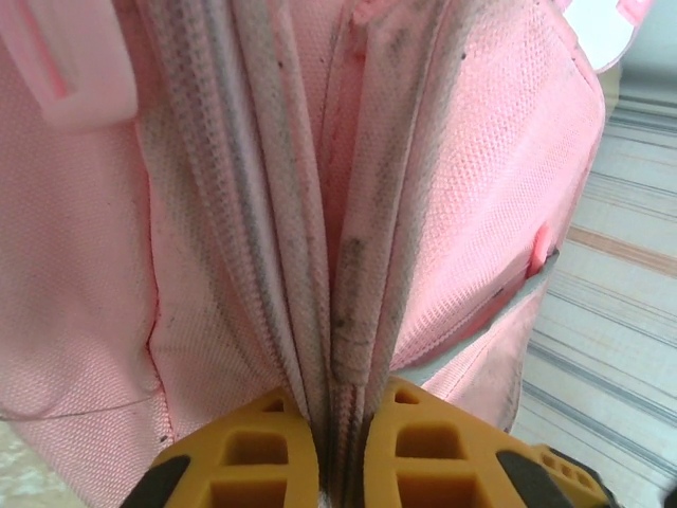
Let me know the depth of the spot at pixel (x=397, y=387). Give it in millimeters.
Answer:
85 mm.
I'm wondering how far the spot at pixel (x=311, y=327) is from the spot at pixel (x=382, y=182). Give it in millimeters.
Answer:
27 mm.
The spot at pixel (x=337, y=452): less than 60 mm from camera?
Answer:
No.
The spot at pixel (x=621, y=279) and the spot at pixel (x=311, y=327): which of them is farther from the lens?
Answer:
The spot at pixel (x=621, y=279).
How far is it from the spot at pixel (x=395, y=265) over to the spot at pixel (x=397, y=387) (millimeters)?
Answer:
29 mm.
